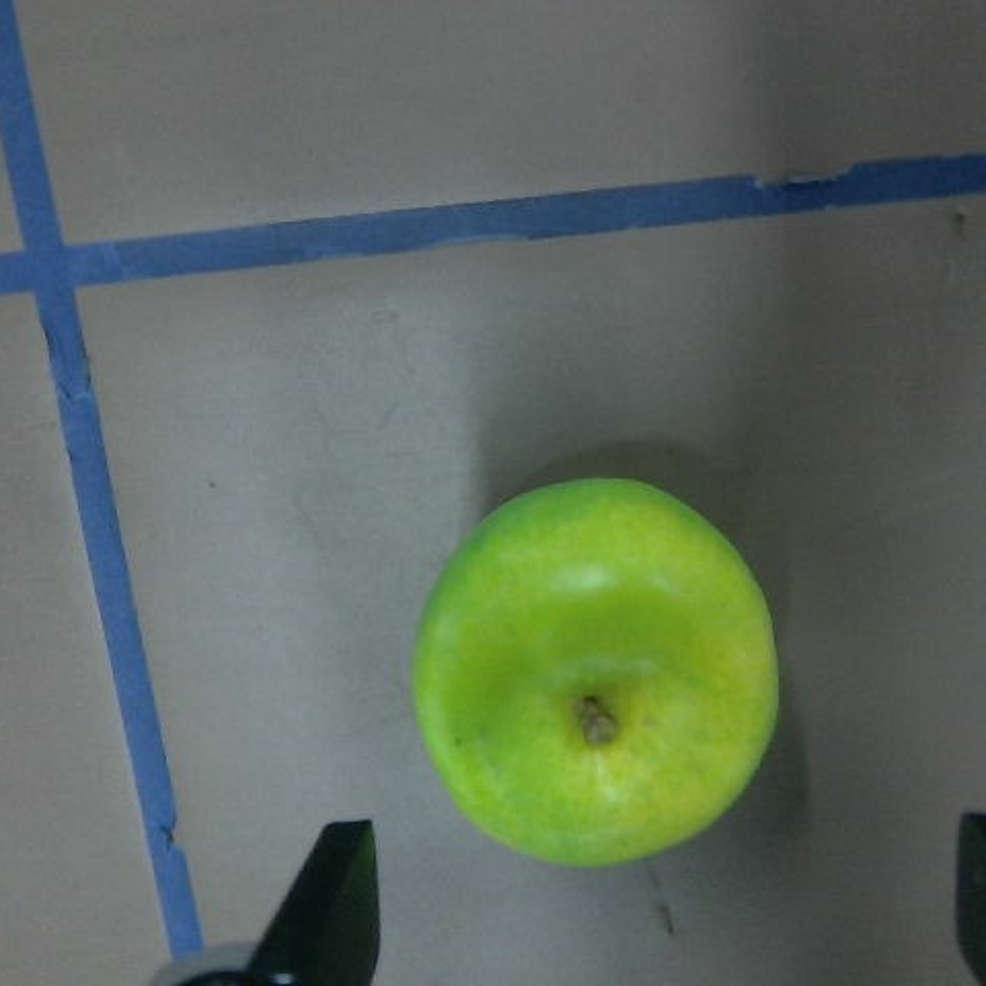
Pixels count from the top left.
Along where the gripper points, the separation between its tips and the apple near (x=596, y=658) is 3.1 centimeters.
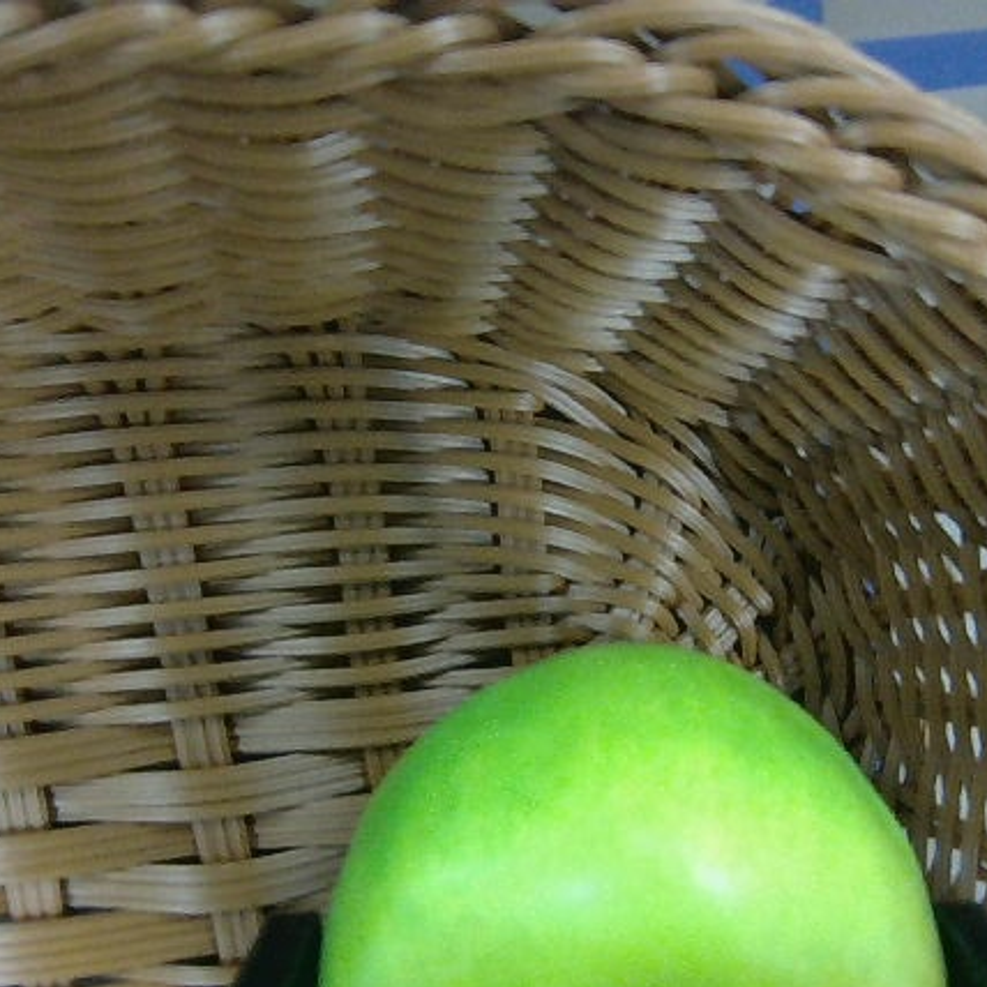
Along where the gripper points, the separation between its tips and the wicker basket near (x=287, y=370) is 2.6 centimeters.
